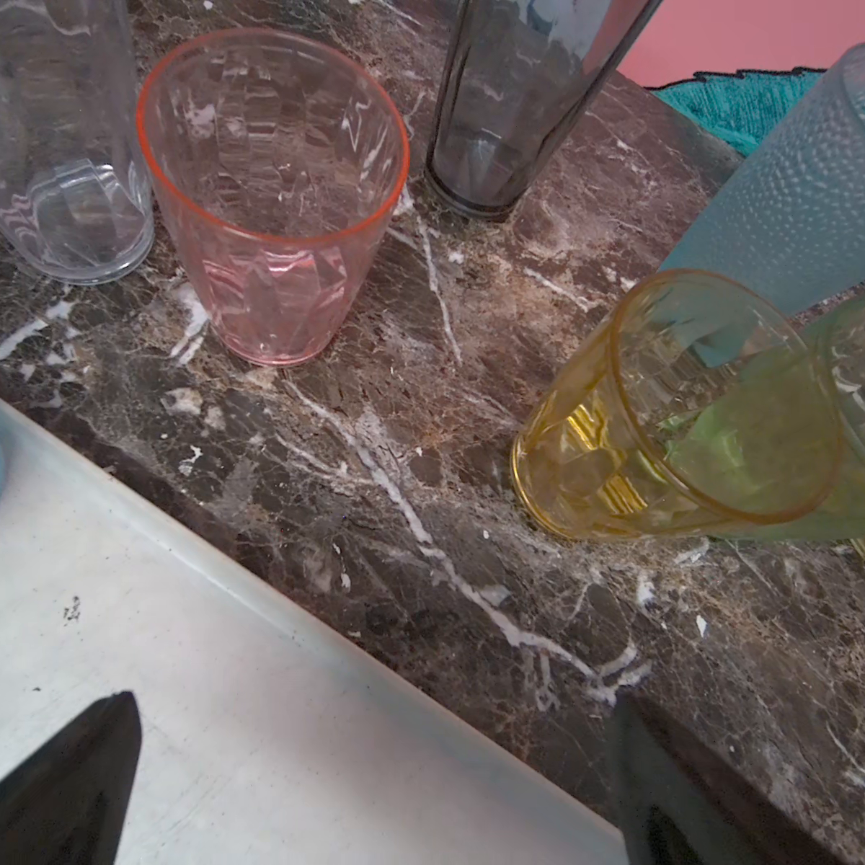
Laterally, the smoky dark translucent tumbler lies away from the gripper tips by 7 cm to the right.
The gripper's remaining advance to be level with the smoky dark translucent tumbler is 19 cm.
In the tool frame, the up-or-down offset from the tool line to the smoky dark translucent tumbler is 13 cm up.
